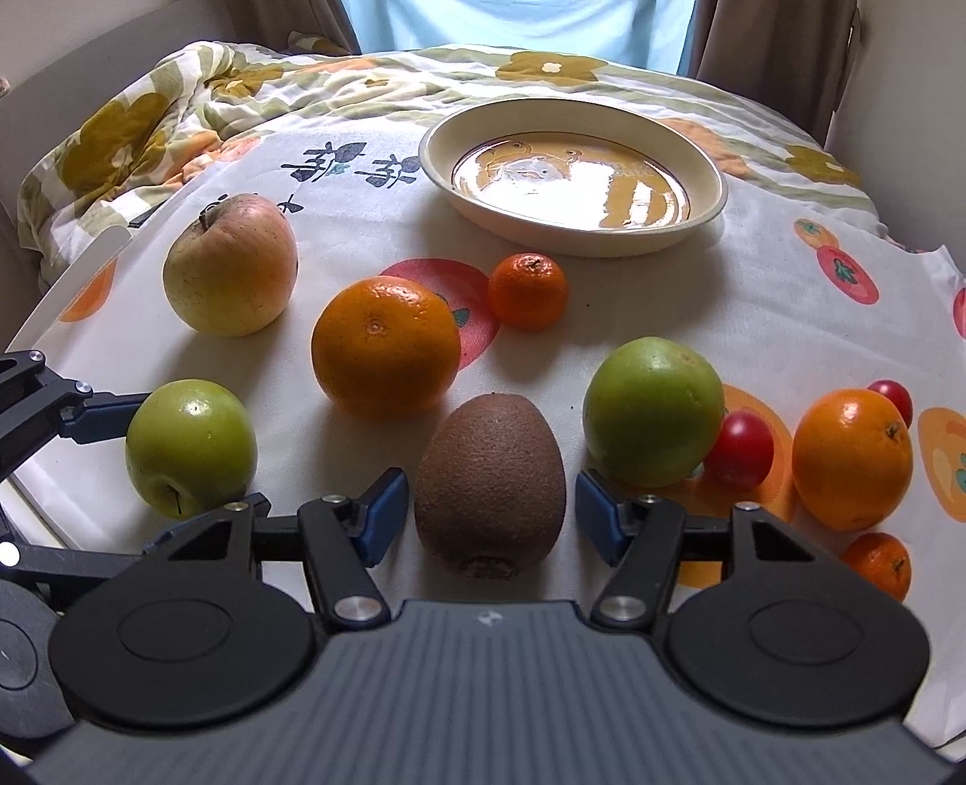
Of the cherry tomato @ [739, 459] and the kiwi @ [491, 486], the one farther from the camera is the cherry tomato.
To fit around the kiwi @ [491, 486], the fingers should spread 42 mm.
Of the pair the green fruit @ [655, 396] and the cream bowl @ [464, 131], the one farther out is the cream bowl.
